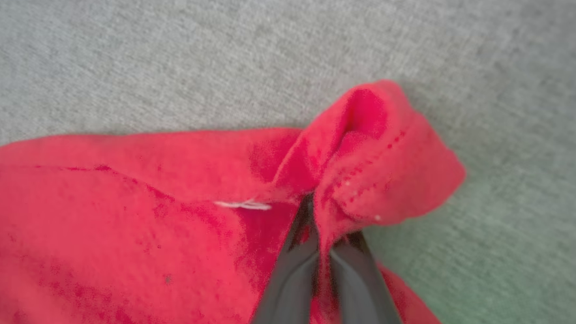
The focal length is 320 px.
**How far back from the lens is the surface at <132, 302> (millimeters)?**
It's 123 mm away.

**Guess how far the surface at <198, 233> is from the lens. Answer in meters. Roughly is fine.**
Estimated at 0.11 m.

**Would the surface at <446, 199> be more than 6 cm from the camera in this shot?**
Yes

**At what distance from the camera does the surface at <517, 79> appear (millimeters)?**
80 mm, roughly.

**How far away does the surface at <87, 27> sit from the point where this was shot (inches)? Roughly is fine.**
Approximately 5 in.

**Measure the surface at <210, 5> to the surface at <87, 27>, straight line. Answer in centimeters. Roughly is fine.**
Best guess: 5 cm.

